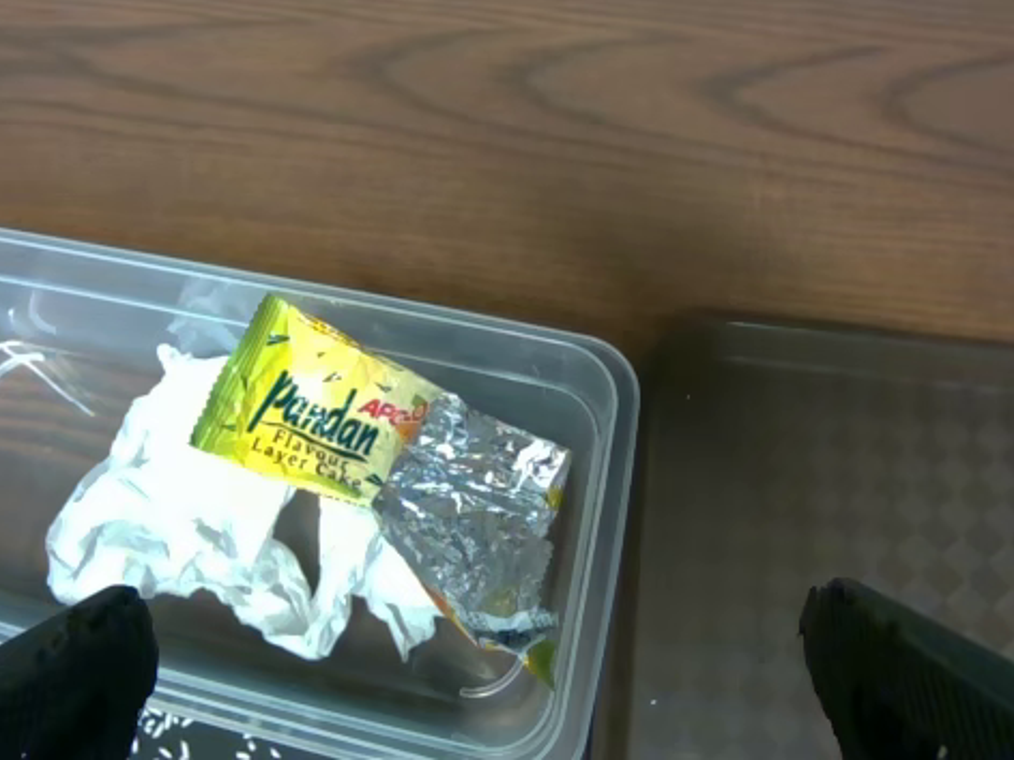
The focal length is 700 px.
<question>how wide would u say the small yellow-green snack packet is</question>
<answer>Close to 64 millimeters.</answer>
